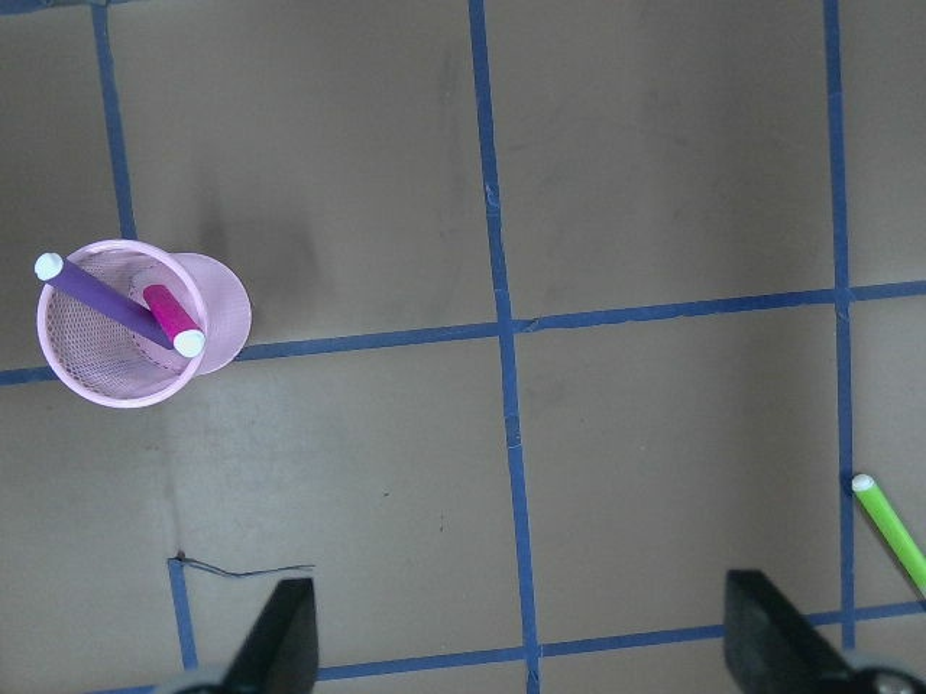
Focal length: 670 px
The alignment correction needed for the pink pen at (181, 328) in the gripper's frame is 16 centimeters to the left and 5 centimeters up.
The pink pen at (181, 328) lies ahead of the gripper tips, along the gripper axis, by 20 centimeters.
